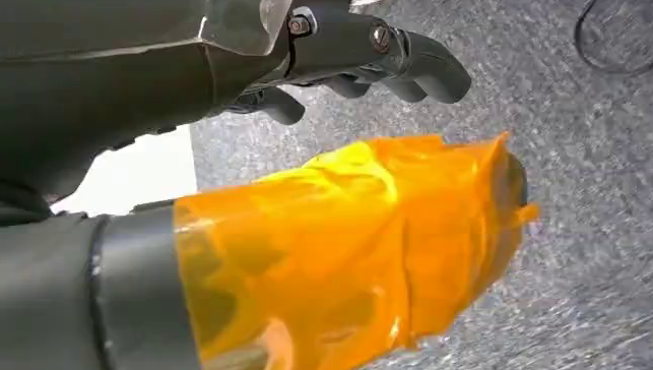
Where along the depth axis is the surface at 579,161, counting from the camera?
21.0 inches.
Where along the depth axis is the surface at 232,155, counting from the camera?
53.5 inches.
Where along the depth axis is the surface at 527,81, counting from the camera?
23.8 inches.
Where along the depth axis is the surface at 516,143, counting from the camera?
23.9 inches.
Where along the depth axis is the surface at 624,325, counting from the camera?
18.5 inches.
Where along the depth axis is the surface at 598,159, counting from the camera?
20.3 inches.
